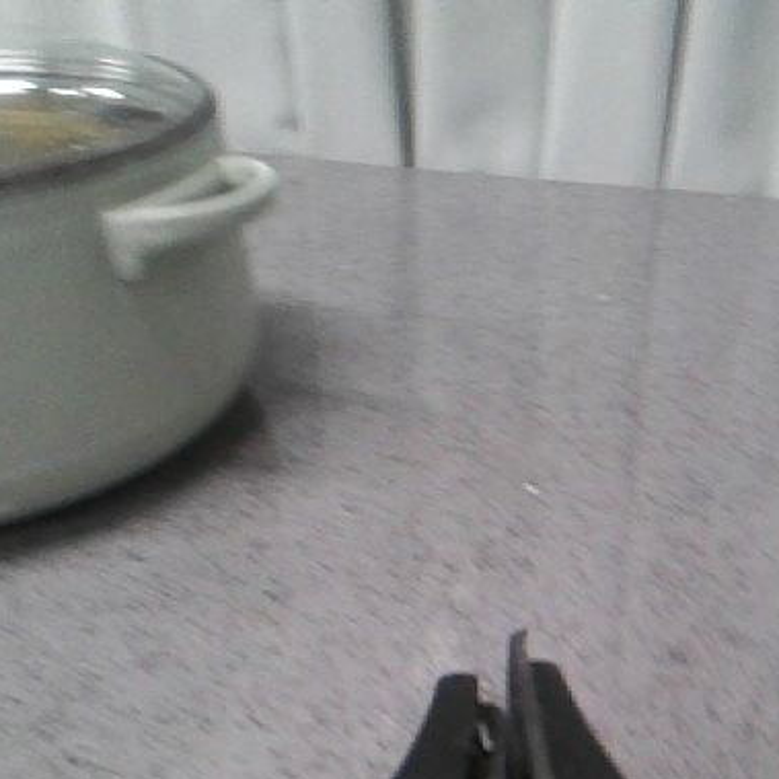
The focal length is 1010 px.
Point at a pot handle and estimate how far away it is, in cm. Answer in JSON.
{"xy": [175, 210], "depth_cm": 34.7}
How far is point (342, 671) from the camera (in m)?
0.331
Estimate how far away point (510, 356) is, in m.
0.519
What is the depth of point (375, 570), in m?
0.374
